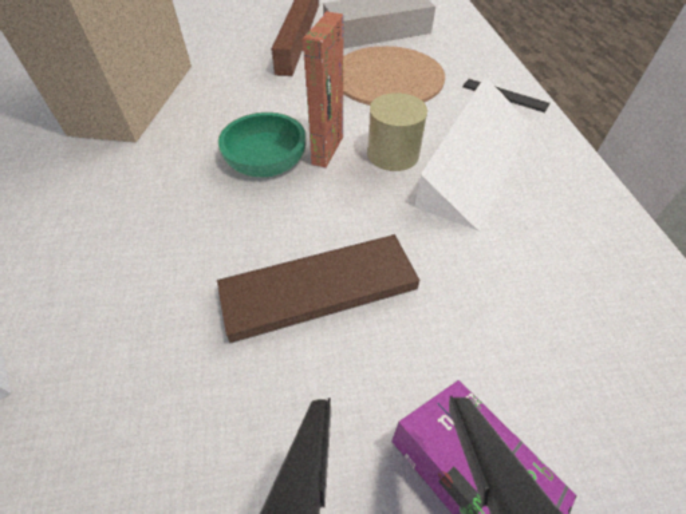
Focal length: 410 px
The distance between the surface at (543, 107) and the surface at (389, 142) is 15cm.
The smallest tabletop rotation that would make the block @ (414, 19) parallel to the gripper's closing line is 20 deg.
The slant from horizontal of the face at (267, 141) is 0 deg.
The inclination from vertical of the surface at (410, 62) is 90 deg.
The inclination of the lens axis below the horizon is 52 deg.
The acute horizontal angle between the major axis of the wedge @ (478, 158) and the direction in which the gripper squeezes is 61 deg.
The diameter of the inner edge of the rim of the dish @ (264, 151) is 5cm.
